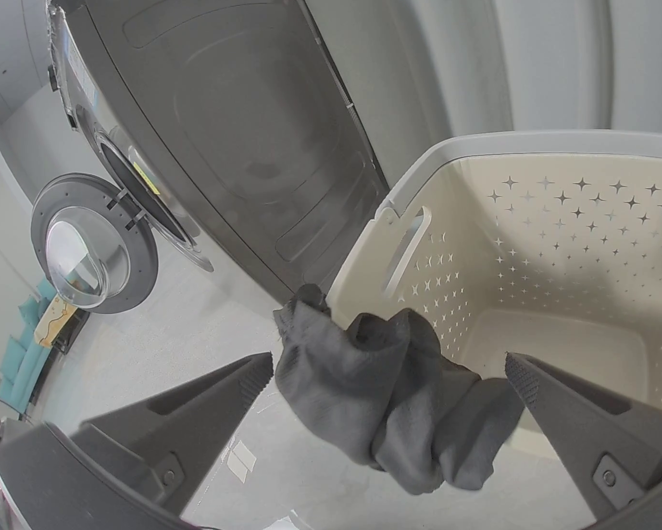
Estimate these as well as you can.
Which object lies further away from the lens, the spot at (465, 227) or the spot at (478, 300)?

The spot at (478, 300)

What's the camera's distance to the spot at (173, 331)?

40.4 inches

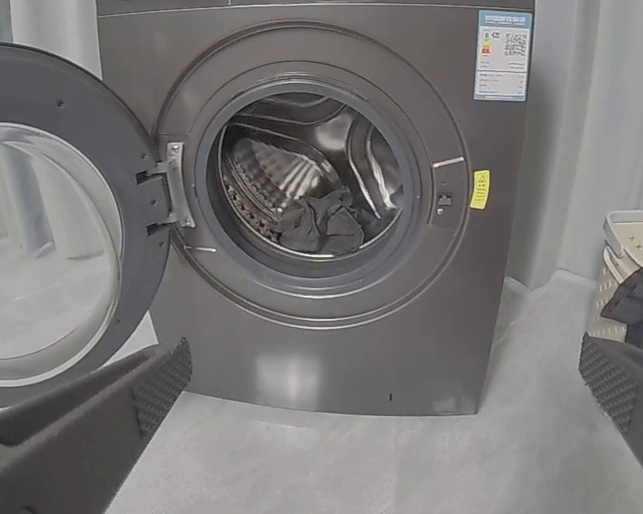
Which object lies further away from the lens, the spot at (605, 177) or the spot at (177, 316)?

The spot at (605, 177)

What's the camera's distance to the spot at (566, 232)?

41.8 inches

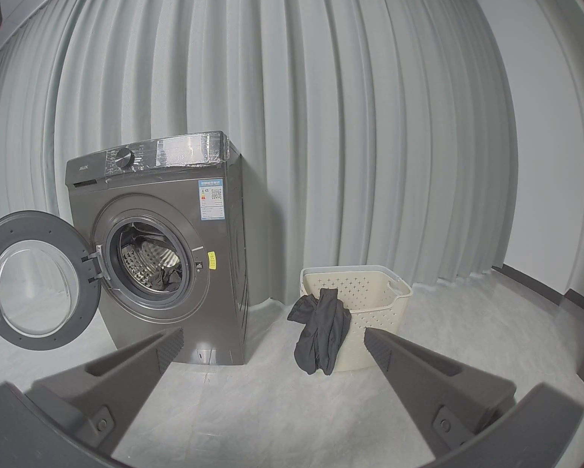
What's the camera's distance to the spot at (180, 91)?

31.0 inches

